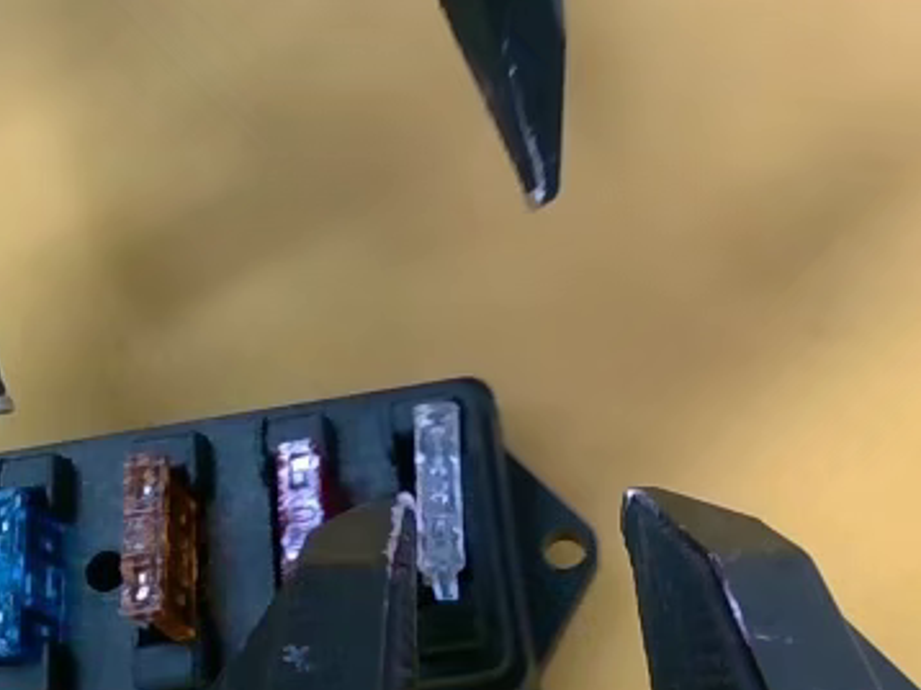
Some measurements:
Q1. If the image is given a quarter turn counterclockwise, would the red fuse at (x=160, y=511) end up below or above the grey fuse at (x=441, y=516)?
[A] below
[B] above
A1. [A] below

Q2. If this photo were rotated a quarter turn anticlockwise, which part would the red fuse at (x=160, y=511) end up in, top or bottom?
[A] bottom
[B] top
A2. [A] bottom

